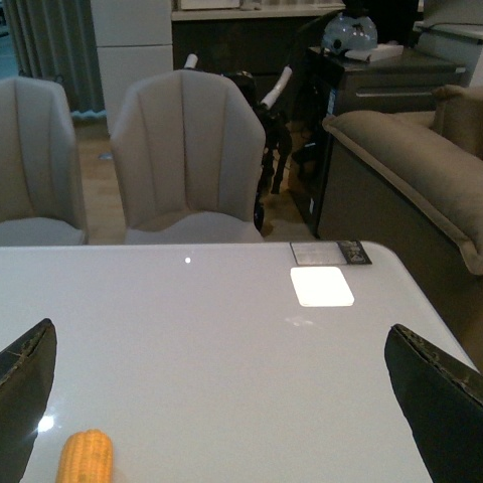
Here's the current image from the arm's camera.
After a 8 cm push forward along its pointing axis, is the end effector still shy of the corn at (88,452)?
Yes
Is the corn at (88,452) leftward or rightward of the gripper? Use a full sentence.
Compared with the jaws, the corn at (88,452) is off to the left.
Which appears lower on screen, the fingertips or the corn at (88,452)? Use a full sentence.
In the photo, the corn at (88,452) appears lower than the fingertips.
